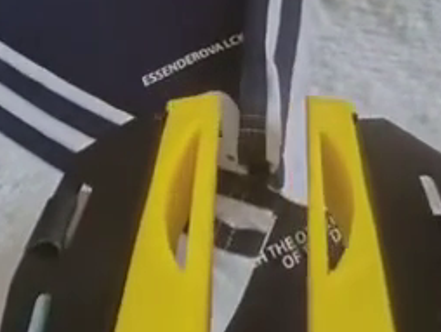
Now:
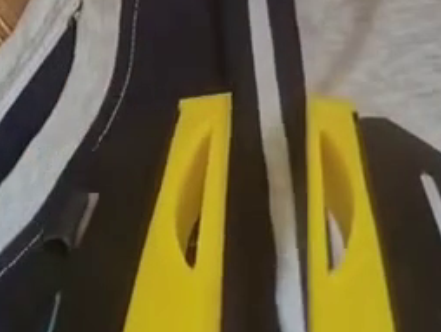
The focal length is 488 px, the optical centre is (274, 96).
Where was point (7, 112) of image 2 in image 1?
out of view
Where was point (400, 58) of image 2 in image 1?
out of view
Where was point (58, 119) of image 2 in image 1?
out of view
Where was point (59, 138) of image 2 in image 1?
out of view
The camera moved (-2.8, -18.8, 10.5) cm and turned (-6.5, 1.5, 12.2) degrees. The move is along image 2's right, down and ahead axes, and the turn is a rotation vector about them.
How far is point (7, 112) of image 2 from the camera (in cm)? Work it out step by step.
Same point in image 1: out of view, so can't triangulate
Depth: about 21.7 cm
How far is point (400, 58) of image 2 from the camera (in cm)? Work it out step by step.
Same point in image 1: out of view, so can't triangulate
Depth: about 20.6 cm
